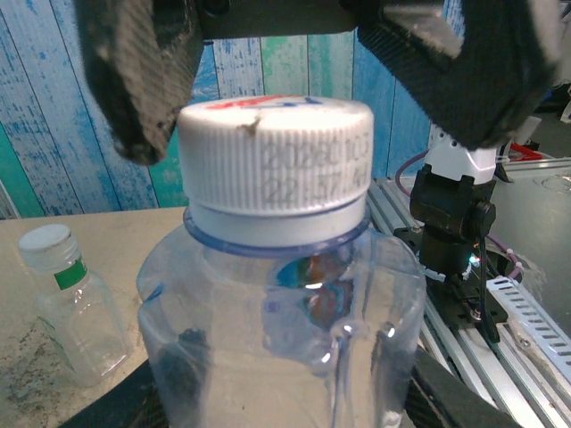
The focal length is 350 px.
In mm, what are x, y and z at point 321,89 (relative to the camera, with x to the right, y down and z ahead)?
(63, -229, 636)

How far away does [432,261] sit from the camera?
17.25 inches

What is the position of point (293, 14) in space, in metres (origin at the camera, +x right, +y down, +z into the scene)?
(0.002, -0.060, 0.104)

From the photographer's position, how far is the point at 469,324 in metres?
0.388

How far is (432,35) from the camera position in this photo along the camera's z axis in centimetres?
8.0

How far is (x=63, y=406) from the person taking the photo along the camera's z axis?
1.086 ft

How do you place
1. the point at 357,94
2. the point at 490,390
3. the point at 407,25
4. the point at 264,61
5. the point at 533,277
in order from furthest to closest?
the point at 357,94 > the point at 264,61 > the point at 533,277 > the point at 490,390 > the point at 407,25

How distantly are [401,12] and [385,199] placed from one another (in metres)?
0.594

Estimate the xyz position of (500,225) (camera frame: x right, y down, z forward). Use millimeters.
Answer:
(356, 18, 576)

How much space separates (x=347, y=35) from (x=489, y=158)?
0.357 m

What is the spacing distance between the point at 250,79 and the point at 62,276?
0.453 metres

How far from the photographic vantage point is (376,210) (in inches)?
24.79

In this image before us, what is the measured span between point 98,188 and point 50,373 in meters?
0.431

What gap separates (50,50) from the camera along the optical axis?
0.581 meters

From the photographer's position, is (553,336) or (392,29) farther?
(553,336)

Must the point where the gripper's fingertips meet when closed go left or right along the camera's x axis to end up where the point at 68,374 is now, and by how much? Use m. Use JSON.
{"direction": "left", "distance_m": 0.230}

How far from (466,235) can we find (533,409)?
0.173 m

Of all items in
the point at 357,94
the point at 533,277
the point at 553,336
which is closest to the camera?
the point at 553,336

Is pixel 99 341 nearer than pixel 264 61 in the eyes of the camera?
Yes

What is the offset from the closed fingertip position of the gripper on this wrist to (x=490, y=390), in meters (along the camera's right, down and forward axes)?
(0.196, 0.137, 0.237)

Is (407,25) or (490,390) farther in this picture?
(490,390)

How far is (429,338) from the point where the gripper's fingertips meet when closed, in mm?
350

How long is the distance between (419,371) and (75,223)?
27.74 inches

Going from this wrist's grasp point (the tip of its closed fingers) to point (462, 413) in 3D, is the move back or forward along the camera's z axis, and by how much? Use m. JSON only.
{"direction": "back", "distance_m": 0.044}

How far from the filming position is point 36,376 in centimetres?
36.0

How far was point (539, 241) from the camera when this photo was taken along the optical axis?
0.533 meters

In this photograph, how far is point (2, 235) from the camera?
1.996 ft
